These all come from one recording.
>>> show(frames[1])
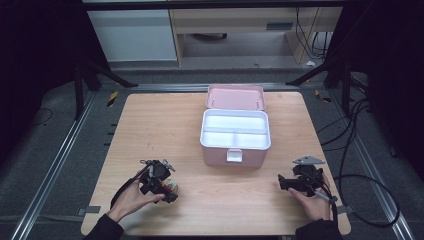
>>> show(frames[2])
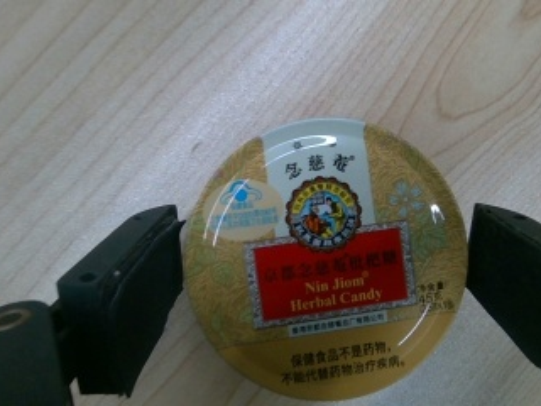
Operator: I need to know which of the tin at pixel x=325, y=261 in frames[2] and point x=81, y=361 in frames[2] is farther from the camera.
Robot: The tin at pixel x=325, y=261 in frames[2]
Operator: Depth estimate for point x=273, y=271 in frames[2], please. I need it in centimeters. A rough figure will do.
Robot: 9 centimeters
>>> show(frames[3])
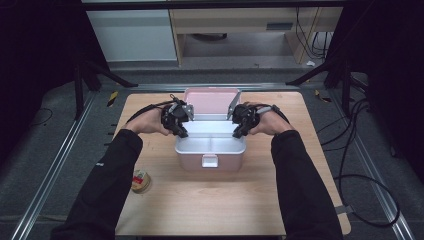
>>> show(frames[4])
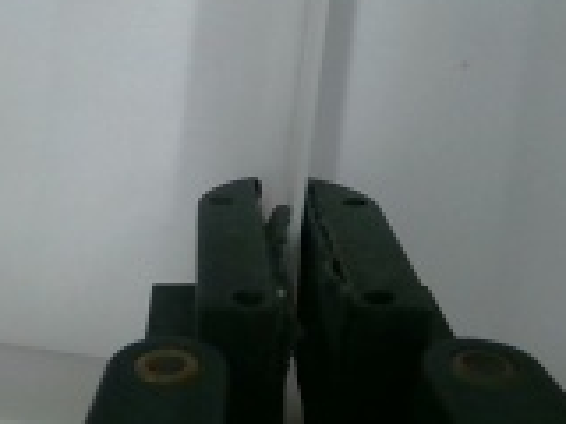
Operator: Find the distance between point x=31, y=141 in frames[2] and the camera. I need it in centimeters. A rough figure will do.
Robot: 11 centimeters
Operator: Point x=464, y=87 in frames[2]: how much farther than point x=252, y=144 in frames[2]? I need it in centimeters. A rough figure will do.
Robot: 3 centimeters
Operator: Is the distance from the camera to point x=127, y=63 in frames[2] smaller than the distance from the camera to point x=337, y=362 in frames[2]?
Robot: Nope
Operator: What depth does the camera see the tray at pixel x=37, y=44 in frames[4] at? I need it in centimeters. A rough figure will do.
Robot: 18 centimeters
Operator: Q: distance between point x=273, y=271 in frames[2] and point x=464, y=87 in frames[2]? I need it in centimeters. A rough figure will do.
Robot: 9 centimeters
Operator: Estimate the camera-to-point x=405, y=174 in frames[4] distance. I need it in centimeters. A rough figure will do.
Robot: 19 centimeters
